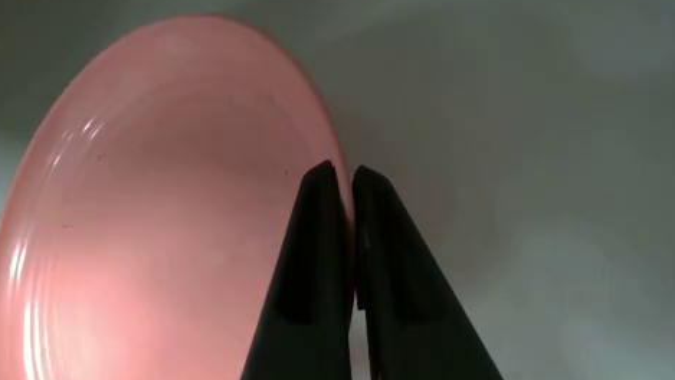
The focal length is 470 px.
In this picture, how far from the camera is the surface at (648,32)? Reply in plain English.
About 23.6 centimeters.
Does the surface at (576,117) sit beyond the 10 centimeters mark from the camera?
Yes.
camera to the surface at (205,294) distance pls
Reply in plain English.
14.9 centimeters or so.
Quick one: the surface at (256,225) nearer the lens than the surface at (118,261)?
Yes.
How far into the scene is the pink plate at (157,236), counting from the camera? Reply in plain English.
It's roughly 16.2 centimeters from the lens.
